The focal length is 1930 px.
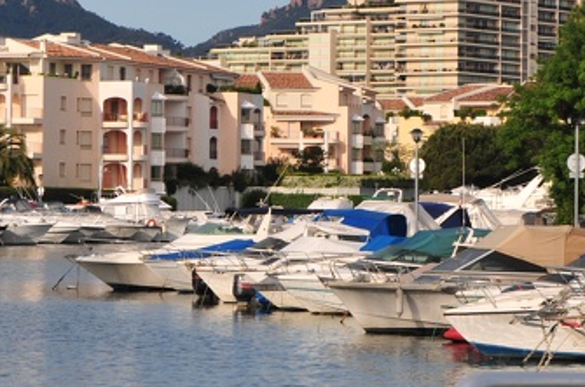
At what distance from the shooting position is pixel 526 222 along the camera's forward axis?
261 ft

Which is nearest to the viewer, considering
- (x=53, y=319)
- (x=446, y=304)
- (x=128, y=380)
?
(x=128, y=380)

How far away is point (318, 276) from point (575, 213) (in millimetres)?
20177

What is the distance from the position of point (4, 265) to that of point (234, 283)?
98.3 feet

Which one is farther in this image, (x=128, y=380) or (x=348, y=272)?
(x=348, y=272)

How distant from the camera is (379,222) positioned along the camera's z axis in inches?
2099

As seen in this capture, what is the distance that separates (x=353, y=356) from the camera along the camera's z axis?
1462 inches

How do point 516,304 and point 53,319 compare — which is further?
point 53,319

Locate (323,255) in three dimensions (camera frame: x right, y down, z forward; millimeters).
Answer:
(798, 1582, 49481)

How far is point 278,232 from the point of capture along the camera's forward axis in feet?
194

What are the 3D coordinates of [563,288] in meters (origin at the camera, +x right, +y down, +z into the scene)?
(4.63, 1.63, 33.47)

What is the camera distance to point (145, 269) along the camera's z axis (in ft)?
189

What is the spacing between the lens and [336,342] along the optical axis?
40.2 meters

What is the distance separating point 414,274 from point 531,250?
2707 millimetres

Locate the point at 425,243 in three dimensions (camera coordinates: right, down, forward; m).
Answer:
(2.98, 1.12, 43.73)

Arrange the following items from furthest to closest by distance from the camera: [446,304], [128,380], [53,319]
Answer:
[53,319] → [446,304] → [128,380]

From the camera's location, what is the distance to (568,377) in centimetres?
564

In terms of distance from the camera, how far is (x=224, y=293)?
5156 cm

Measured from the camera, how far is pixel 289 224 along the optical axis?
6254 centimetres

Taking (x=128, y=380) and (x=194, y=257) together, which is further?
(x=194, y=257)

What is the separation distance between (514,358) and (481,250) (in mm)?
5758

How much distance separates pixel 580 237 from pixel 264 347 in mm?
7772

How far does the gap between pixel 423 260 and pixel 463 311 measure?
7801 mm
